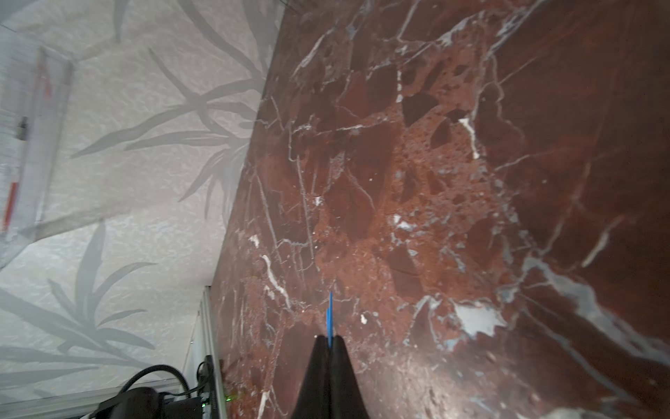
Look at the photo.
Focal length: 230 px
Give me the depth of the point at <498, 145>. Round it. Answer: 12 centimeters or so.
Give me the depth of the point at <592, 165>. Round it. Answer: 9 centimeters or so.
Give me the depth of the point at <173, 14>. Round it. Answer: 48 centimeters or so.
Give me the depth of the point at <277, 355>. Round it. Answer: 27 centimeters or so.
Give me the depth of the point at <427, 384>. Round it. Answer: 13 centimeters or so.
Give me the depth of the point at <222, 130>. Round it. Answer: 58 centimeters or so.
